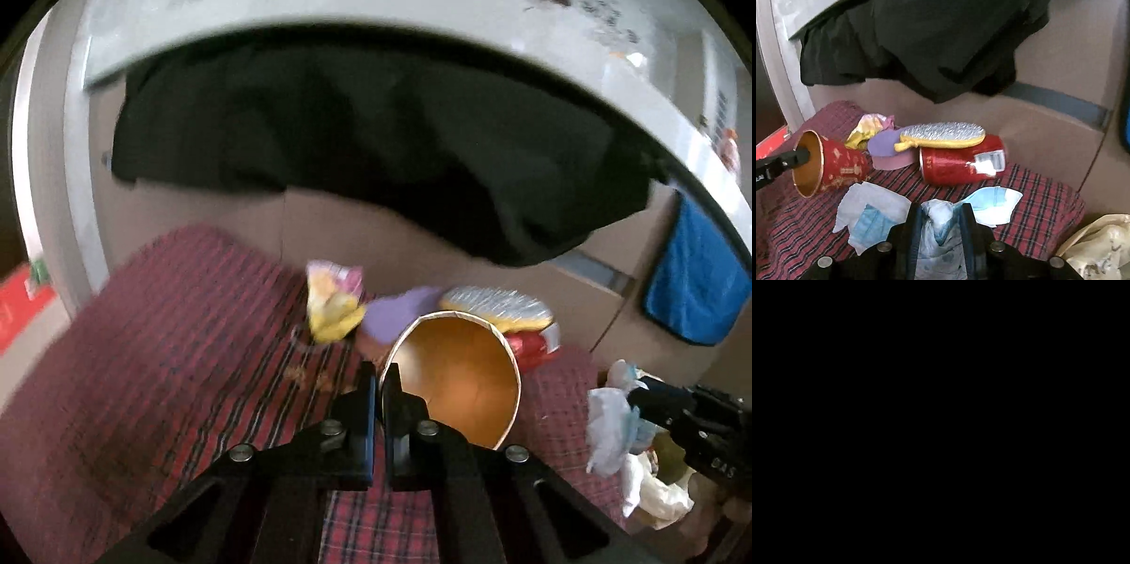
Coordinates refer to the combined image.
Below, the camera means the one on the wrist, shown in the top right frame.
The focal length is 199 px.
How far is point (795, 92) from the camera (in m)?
0.62
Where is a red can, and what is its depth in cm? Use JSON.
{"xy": [961, 162], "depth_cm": 22.5}
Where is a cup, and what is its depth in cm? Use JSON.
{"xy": [830, 163], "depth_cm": 16.5}
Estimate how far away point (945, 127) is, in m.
0.25
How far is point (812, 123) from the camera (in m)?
0.43
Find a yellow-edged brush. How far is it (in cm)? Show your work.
Location: (942, 134)
Edges: (899, 138), (986, 134)
Size in pixels = √((986 - 899)² + (138 - 134)²) = 87 px
Real size ≈ 10.6 cm
Depth = focal length · real size / size in pixels = 199 · 10.6 / 87 = 24.2 cm
